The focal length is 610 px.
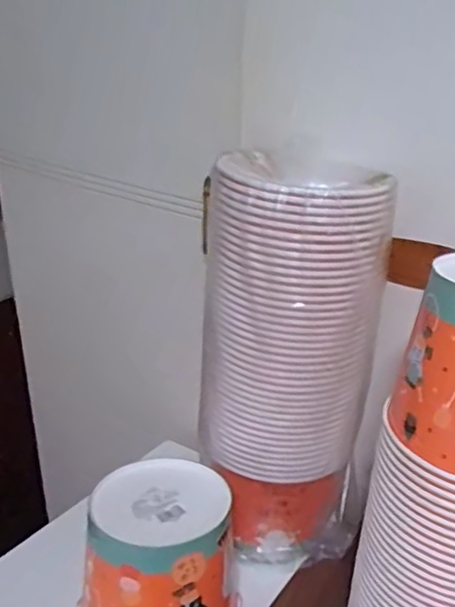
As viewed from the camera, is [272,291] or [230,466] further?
[230,466]

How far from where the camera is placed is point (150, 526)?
1.805 feet

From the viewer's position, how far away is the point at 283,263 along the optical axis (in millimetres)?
524

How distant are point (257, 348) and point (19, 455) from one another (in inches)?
33.01

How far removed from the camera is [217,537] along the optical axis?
541mm

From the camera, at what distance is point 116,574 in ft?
1.727

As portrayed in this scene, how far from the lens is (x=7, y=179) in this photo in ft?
3.353

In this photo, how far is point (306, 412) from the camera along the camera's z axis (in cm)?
59.7

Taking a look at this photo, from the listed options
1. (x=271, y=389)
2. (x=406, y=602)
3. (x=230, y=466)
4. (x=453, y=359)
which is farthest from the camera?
(x=230, y=466)

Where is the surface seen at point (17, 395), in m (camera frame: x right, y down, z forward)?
(-0.400, 0.179, 1.212)

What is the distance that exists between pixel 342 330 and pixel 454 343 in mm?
161

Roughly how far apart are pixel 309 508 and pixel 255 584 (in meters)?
0.104

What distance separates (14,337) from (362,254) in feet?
2.745

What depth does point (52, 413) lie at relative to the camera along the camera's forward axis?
1170 mm

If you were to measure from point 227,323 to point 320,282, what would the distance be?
97mm

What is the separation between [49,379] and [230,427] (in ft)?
2.069

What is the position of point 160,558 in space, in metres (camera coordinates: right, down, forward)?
(-0.057, 0.220, 0.520)

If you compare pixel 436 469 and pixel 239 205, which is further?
pixel 239 205

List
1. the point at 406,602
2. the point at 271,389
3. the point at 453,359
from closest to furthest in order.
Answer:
the point at 453,359 < the point at 406,602 < the point at 271,389

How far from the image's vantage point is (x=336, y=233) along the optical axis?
52.5 centimetres

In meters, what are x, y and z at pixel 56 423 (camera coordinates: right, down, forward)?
(-0.321, 0.228, 1.180)

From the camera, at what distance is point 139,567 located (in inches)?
20.43

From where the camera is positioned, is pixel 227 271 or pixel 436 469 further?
pixel 227 271
